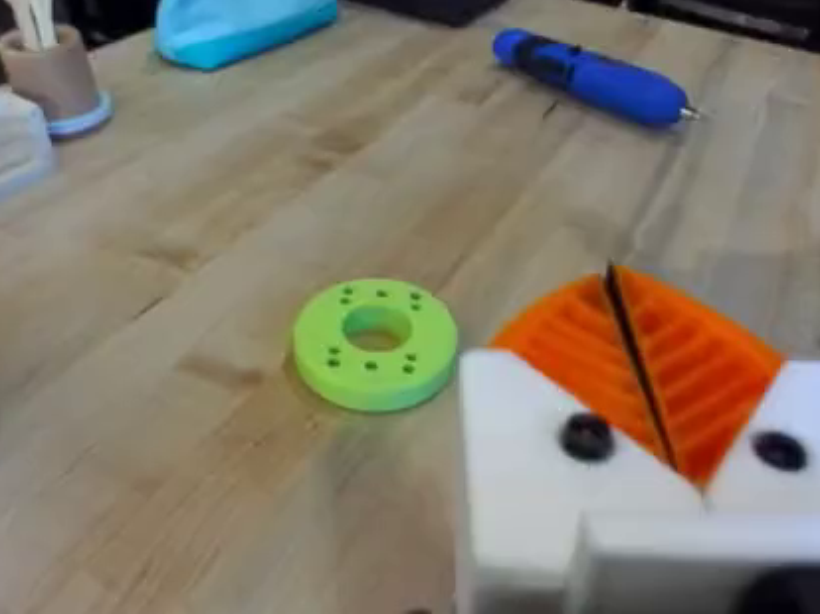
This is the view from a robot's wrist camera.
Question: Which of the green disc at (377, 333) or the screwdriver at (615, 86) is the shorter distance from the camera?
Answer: green disc

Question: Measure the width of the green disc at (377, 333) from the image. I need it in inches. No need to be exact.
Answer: 3

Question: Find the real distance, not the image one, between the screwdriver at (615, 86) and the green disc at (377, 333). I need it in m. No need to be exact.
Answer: 0.37

